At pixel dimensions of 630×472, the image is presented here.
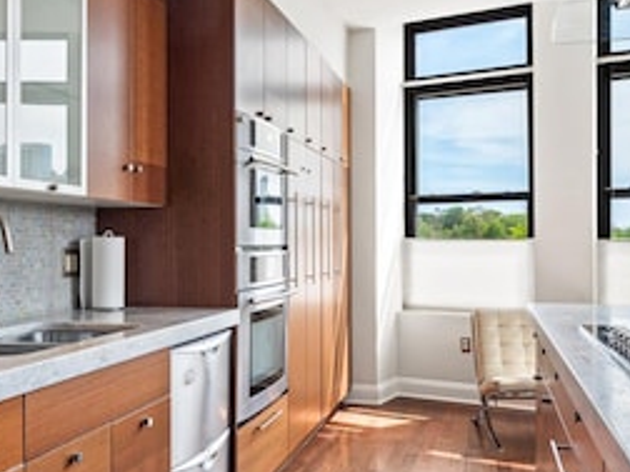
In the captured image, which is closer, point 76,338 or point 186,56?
point 76,338

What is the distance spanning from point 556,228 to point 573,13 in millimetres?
2787

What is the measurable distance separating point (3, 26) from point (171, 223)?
3.88 feet

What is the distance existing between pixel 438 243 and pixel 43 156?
3827 mm

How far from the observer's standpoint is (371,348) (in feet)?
17.4

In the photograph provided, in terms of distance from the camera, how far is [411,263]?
5.69 meters

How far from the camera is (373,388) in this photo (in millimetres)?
5288

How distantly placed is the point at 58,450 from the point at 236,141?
1636 mm

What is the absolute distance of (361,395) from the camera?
5.30 m

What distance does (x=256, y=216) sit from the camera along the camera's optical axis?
327 centimetres

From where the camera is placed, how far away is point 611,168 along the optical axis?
4996 mm

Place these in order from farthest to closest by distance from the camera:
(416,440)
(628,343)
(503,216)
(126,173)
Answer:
(503,216), (416,440), (126,173), (628,343)

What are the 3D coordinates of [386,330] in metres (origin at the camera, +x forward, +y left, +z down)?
(5.43, -0.55, 0.73)

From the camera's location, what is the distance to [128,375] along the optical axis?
2085 mm

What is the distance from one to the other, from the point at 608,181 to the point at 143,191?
350 cm

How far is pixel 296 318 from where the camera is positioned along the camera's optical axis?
3.93 meters

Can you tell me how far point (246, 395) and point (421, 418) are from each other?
217 centimetres

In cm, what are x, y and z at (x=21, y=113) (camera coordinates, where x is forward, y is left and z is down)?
(214, 87, -36)

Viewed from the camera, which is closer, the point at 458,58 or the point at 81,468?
the point at 81,468

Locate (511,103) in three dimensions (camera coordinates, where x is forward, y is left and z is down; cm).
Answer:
(530, -146, -98)

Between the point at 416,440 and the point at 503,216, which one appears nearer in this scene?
the point at 416,440

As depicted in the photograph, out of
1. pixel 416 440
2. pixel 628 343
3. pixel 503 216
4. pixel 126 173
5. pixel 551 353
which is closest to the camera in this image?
pixel 628 343

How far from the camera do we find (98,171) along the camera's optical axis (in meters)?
2.53
